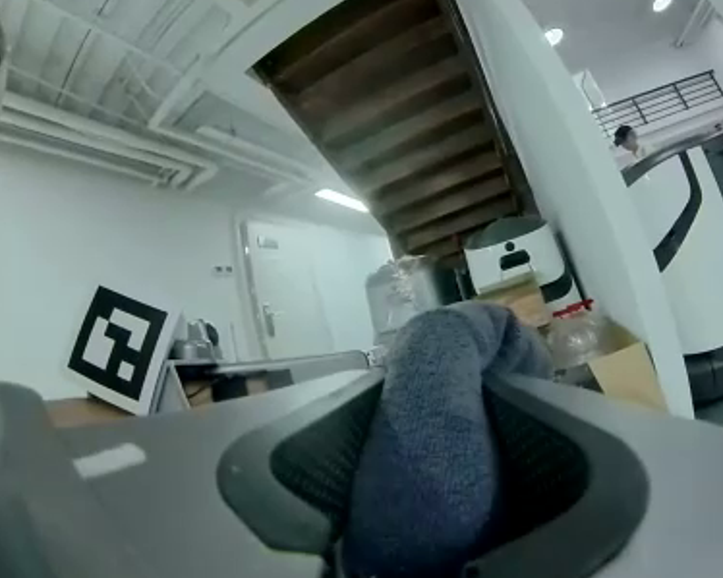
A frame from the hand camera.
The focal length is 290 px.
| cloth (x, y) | (428, 457) |
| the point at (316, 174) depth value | 3.1 metres |
